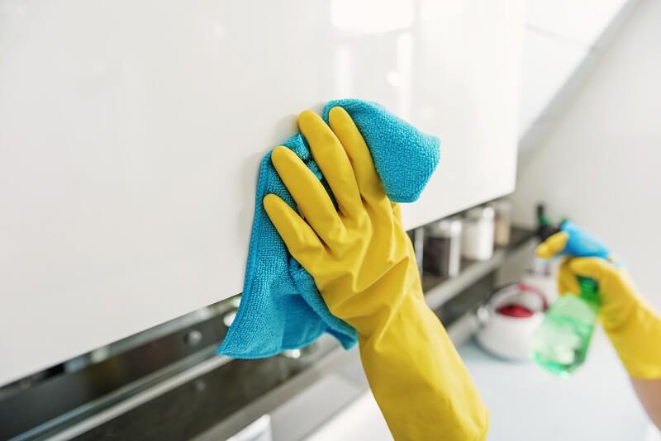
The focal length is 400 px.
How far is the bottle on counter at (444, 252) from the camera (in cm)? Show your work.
Endpoints: (446, 219), (443, 278)
True span ≈ 15.4 cm
Span in the image = √((446 − 443)² + (278 − 219)²) = 59 px
Depth = focal length × true span ÷ span in the image = 400 × 15.4 ÷ 59 = 104.4 cm
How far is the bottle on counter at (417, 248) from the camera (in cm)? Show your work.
Endpoints: (409, 231), (422, 275)
True span ≈ 12.1 cm
Span in the image = √((422 − 409)² + (275 − 231)²) = 46 px
Depth = focal length × true span ÷ span in the image = 400 × 12.1 ÷ 46 = 105.2 cm
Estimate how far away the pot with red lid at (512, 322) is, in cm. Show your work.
Endpoints: (524, 282), (500, 359)
True span ≈ 23.3 cm
Span in the image = √((524 − 500)² + (359 − 282)²) = 81 px
Depth = focal length × true span ÷ span in the image = 400 × 23.3 ÷ 81 = 115.1 cm
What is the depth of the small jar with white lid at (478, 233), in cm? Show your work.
Endpoints: (479, 207), (478, 261)
True span ≈ 15.7 cm
Span in the image = √((479 − 478)² + (261 − 207)²) = 54 px
Depth = focal length × true span ÷ span in the image = 400 × 15.7 ÷ 54 = 116.3 cm
